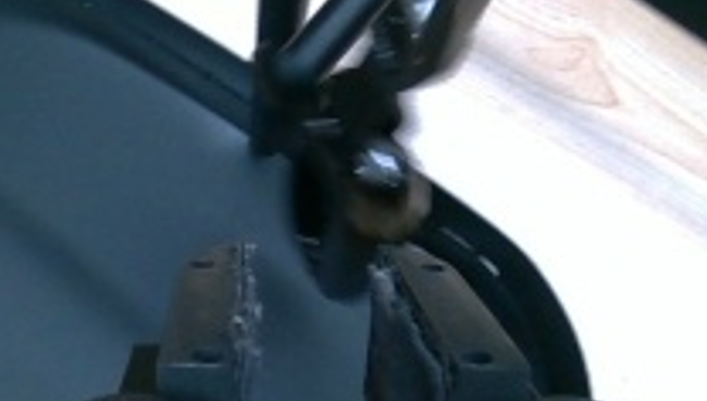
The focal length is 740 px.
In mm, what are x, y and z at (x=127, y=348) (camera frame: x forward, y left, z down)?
(244, 78, 51)

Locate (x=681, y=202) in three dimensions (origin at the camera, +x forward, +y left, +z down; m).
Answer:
(0.290, -0.118, 0.002)

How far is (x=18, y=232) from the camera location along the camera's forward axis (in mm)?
246

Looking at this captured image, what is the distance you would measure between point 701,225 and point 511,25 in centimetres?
10.1

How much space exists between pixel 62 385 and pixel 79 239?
5.1cm

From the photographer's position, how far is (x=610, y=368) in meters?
0.27

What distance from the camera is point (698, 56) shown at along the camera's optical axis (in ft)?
1.00

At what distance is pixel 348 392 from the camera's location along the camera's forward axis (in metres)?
0.25

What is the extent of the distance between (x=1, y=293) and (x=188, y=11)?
0.12m

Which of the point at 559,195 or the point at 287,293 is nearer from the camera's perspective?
the point at 287,293

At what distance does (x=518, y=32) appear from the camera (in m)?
0.30

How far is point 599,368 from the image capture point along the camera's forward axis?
0.886ft

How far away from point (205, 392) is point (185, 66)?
209 mm

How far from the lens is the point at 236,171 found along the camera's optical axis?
264 mm

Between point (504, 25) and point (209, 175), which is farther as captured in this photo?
point (504, 25)

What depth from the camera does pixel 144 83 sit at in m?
0.27

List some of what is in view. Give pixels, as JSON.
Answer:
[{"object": "small dark knob", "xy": [375, 188]}]
